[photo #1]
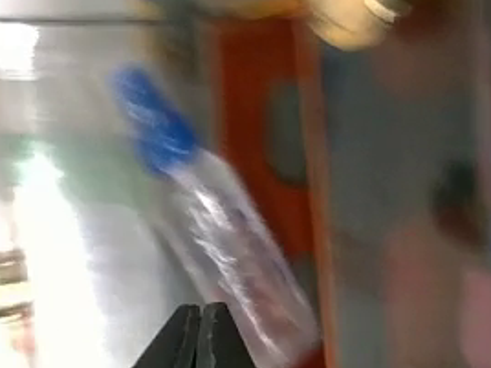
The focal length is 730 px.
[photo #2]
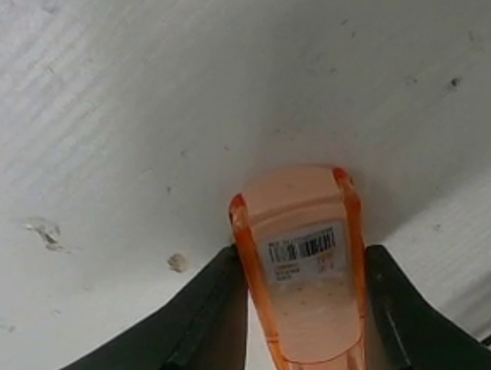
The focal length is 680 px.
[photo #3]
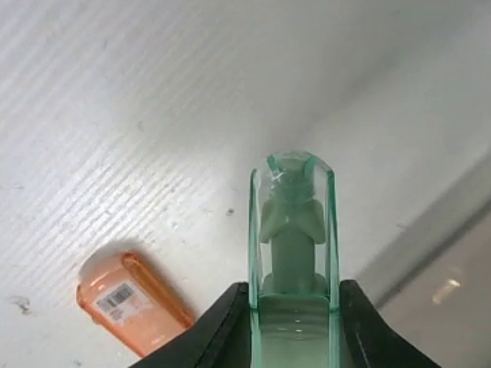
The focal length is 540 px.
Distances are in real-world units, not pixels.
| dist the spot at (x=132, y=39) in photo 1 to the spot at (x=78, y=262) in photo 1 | 0.114 metres |
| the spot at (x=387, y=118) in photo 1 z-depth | 0.223 metres |
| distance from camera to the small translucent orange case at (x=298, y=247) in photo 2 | 0.135 metres |
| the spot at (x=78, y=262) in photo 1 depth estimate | 0.355 metres |
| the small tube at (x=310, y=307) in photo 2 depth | 0.145 metres |
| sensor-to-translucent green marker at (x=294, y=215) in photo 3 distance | 0.139 metres |
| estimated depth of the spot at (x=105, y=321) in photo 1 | 0.363 metres |
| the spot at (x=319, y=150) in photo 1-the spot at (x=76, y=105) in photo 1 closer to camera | the spot at (x=319, y=150) in photo 1 |
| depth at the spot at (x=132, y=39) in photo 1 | 0.363 metres |
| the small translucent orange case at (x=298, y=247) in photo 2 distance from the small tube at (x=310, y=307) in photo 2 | 0.017 metres |
